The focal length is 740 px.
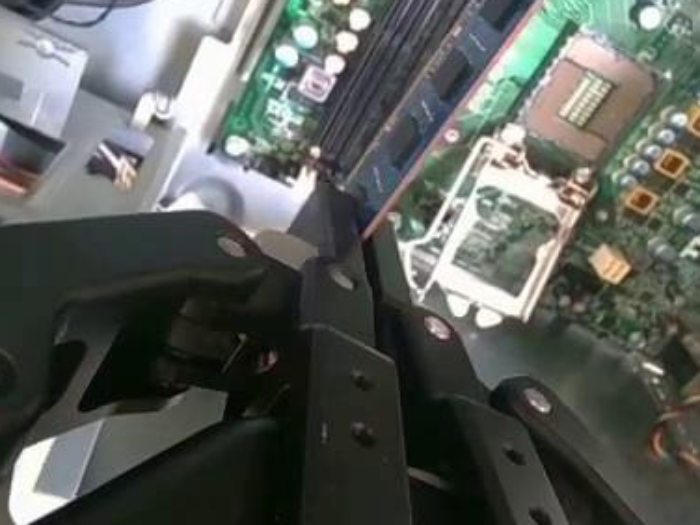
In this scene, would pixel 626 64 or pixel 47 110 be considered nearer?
pixel 47 110

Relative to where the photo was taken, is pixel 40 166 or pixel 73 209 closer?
pixel 73 209

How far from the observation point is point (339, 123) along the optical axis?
28.2 cm

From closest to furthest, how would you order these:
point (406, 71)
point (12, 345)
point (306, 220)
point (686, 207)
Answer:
point (12, 345), point (306, 220), point (406, 71), point (686, 207)

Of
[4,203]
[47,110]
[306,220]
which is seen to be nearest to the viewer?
[306,220]

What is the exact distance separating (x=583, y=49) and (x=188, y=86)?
150mm

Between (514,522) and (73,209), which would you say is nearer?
(514,522)

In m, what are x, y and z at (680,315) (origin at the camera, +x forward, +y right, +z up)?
(0.340, 0.150, -0.024)

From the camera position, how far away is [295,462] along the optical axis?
0.076 meters

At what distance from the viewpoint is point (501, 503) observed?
81 millimetres

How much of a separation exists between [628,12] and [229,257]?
222 millimetres

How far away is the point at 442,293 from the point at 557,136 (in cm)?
7.7

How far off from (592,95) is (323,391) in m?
0.236

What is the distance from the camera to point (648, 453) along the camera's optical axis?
29.5 cm

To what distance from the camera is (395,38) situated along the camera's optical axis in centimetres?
26.6

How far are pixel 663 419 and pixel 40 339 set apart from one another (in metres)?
0.295

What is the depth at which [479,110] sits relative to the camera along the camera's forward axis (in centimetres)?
28.8

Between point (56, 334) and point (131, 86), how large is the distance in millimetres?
231

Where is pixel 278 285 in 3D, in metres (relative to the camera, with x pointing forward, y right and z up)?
(0.115, -0.011, -0.004)

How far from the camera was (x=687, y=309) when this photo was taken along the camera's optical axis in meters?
0.339

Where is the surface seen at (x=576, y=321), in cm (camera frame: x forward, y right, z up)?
(34.2, 10.3, -2.7)

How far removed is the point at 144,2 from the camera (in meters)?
0.275

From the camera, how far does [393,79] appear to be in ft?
0.898
